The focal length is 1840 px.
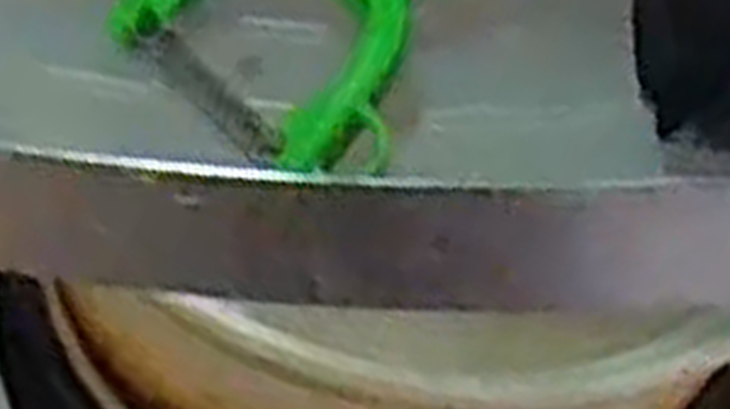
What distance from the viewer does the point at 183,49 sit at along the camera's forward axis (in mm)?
353

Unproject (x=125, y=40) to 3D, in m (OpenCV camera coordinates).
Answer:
(-0.046, -0.032, 0.353)

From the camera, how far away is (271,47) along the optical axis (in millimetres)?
356

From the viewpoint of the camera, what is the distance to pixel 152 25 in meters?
0.353

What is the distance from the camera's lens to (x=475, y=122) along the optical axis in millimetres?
344

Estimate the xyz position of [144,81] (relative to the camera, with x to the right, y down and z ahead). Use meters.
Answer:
(-0.042, -0.024, 0.353)

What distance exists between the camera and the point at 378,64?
1.069ft

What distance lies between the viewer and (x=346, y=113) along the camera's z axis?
1.064ft

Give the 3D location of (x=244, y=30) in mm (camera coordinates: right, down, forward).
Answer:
(-23, -34, 355)

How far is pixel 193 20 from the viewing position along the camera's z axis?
1.159ft

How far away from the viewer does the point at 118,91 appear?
1.155 ft

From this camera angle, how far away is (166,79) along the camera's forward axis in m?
0.353
